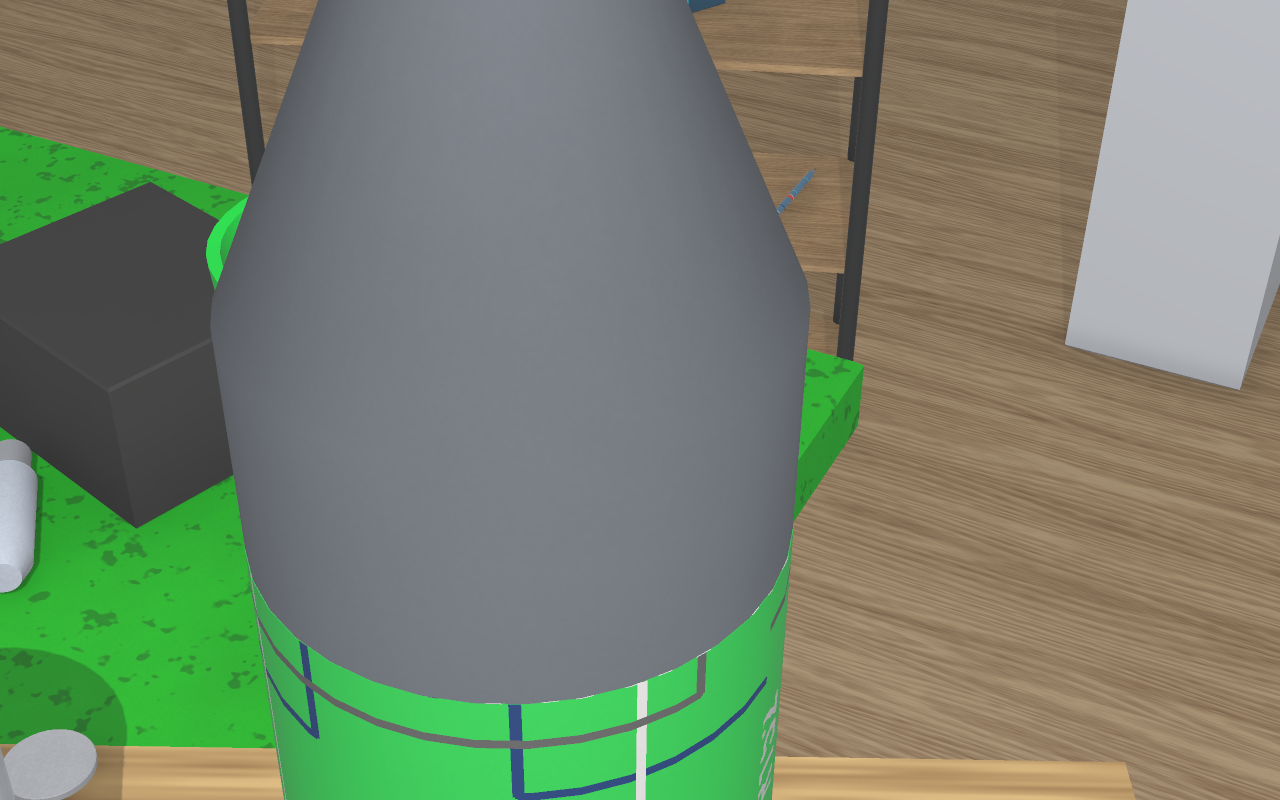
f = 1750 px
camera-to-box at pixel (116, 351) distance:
46 centimeters.
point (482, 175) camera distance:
19 centimeters.
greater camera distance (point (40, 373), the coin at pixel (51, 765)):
Point (40, 373).
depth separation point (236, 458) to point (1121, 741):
130 centimeters.
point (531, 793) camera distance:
22 centimeters.
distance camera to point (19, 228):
61 centimeters.
